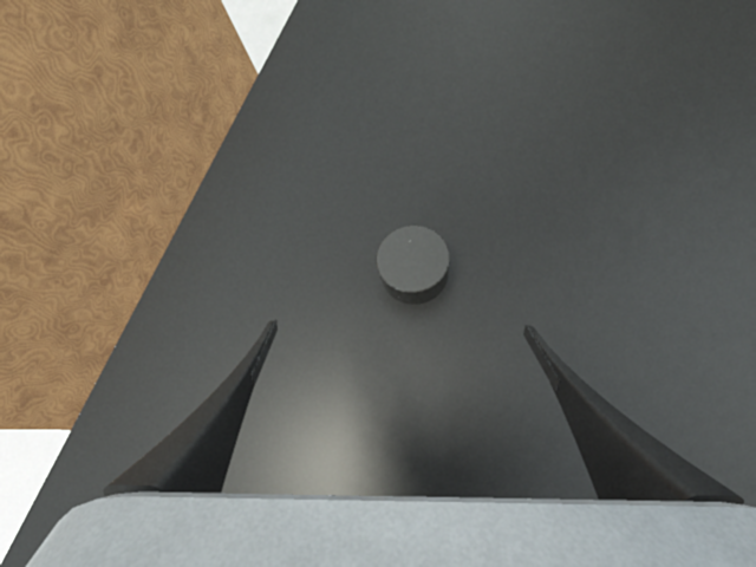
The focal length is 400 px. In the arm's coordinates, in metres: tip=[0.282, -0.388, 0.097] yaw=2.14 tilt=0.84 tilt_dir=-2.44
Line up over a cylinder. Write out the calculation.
Cylinder: pixel (414, 264)
Spot straight below the gripper: (413, 361)
Gap right in the picture ≈ 0.002 m
Gap up in the picture ≈ 0.052 m
Picture right, in the arm's axes = (cos(yaw), sin(yaw)) = (cos(2.14), sin(2.14)) = (-0.539, 0.842)
Picture up, in the arm's axes = (-sin(yaw), cos(yaw)) = (-0.842, -0.539)
Move = gap right × picture right + gap up × picture up = 0.002 × (-0.539, 0.842) + 0.052 × (-0.842, -0.539) = (-0.045, -0.026) m
Target = tip + move = (0.282, -0.388) + (-0.045, -0.026) = (0.237, -0.414) m
Distance to move = √((-0.045)² + (-0.026)²) = 0.052 m
Lined up before moving (within 0.02 m)? 0.052 ≥ 0.02, so no
